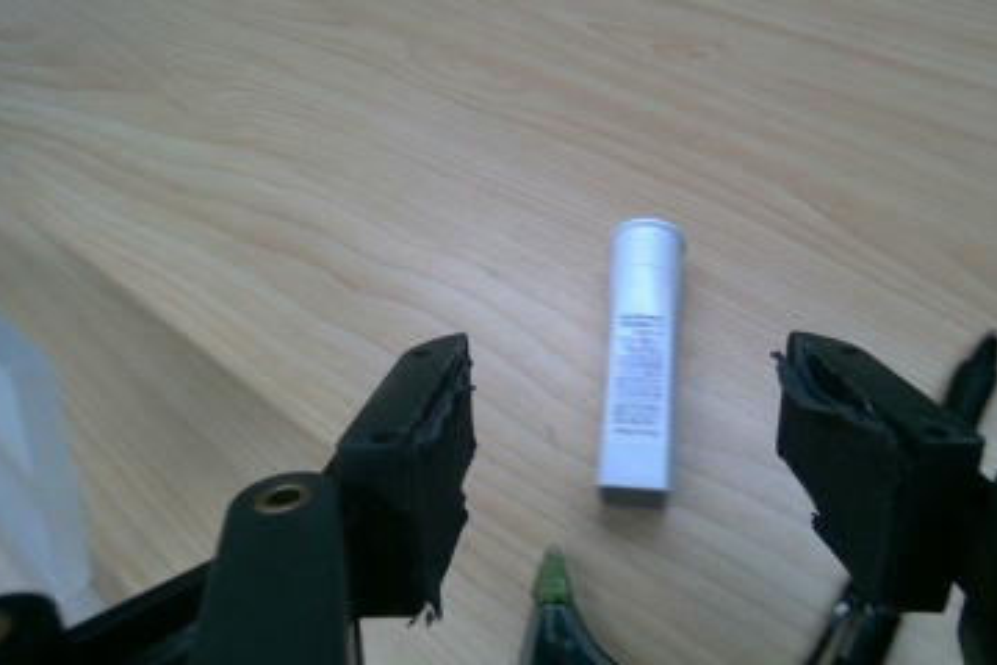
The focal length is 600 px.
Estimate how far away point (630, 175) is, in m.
0.246
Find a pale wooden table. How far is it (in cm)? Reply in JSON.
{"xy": [821, 126], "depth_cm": 25.5}
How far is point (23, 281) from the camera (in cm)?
23.9
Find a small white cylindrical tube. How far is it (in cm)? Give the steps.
Location: (641, 361)
Endpoints: (607, 361), (674, 364)
Span in the image = √((674 − 607)² + (364 − 361)²) = 67 px
Real span ≈ 1.9 cm
Depth = focal length × real span ÷ span in the image = 600 × 1.9 ÷ 67 = 17.0 cm
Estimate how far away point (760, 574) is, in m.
0.160
